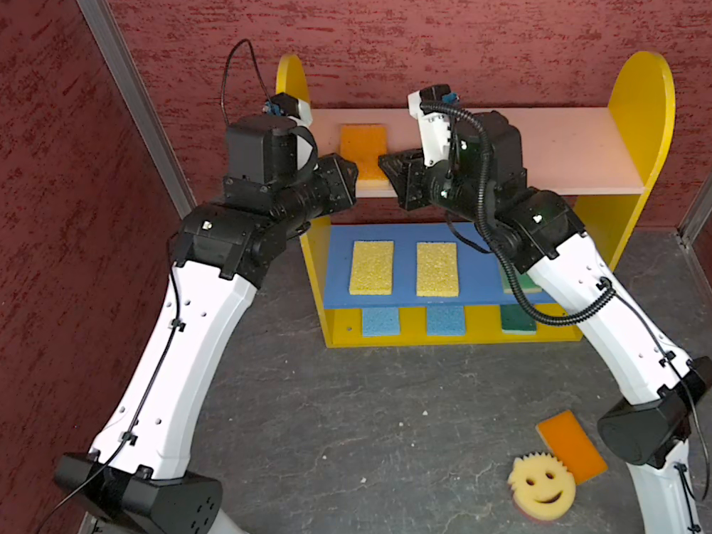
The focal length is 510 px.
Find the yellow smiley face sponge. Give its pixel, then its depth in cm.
(540, 486), 82.6 cm
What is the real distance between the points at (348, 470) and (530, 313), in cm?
51.8
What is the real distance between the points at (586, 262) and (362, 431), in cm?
55.5
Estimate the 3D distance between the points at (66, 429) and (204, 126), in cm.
61.9
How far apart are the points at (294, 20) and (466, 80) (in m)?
0.32
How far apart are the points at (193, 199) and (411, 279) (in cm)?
61.0
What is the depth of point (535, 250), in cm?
52.8
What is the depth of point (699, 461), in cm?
89.6
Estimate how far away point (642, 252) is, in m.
1.21
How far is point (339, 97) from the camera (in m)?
1.00
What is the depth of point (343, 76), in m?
0.96
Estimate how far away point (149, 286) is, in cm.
107.7
